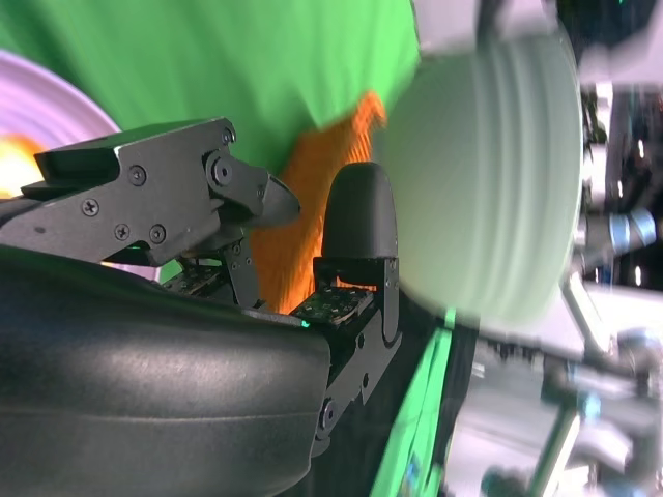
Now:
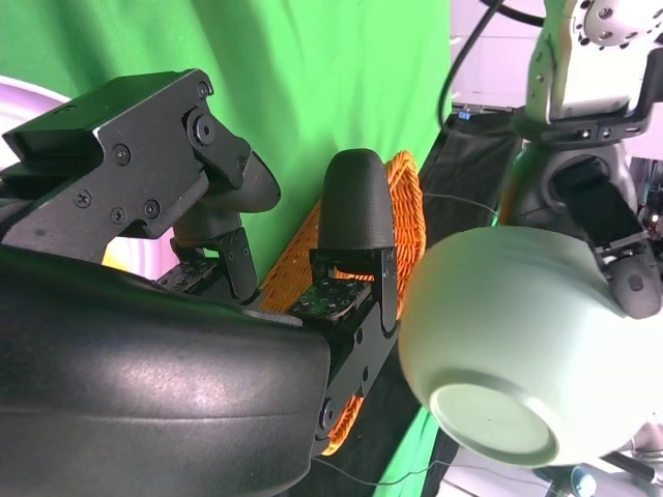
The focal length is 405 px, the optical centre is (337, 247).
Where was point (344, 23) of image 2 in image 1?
out of view
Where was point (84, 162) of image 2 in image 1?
on the gripper
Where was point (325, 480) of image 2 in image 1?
[342, 430]
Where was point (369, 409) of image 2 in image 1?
hidden
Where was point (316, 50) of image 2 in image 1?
out of view
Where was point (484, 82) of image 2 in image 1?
[455, 27]
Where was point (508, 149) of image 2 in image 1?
hidden
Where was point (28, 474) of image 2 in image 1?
on the gripper
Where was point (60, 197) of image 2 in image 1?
on the gripper
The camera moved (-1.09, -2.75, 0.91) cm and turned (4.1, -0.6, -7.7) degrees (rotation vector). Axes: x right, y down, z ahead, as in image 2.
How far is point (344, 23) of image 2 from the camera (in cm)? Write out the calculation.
In image 1: out of view, so can't triangulate
Estimated depth ≈ 39.1 cm
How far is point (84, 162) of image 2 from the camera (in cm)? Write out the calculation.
In image 1: it moves with the camera, so can't triangulate
Estimated depth ≈ 6.3 cm
